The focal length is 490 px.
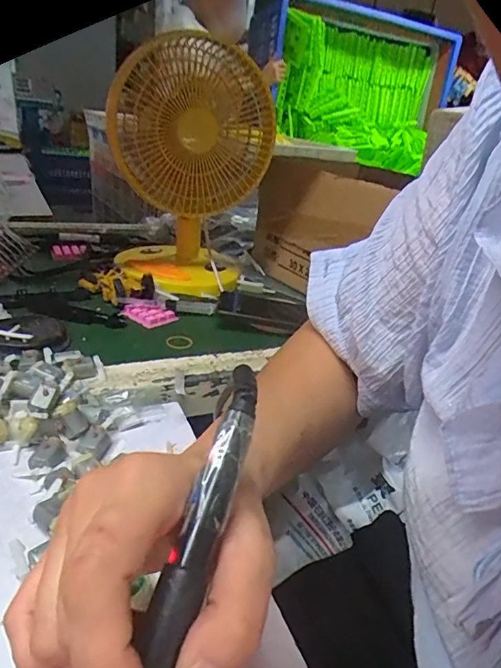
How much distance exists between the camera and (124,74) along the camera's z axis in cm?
58.0

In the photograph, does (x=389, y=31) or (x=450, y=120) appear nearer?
(x=450, y=120)

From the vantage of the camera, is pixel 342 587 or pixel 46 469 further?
pixel 342 587

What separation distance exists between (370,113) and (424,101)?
30.0 cm

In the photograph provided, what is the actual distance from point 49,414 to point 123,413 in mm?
60

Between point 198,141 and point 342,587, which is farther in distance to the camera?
point 198,141

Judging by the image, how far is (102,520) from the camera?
154 mm

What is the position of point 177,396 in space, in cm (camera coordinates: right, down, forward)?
(-7.0, 6.0, 46.9)

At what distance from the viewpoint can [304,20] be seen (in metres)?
1.766

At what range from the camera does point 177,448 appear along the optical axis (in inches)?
16.01

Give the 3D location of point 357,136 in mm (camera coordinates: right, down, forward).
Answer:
(451, -834, 2047)

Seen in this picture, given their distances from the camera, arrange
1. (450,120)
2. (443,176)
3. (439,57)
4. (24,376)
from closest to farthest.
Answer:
(443,176)
(24,376)
(450,120)
(439,57)

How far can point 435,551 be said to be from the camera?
0.244 meters

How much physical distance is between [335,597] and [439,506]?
223mm

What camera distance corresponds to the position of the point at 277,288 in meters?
0.741

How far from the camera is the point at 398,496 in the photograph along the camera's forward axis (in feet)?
2.539

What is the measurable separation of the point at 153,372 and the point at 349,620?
0.906 feet

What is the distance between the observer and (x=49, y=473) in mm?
346

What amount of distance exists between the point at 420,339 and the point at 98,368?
0.300 m

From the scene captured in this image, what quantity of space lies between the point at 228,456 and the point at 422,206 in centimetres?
19.7

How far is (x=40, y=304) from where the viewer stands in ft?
1.961

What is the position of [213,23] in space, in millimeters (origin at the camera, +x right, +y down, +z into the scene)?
(-129, -1085, 1700)

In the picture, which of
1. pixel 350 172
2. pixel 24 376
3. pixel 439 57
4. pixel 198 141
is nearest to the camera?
pixel 24 376
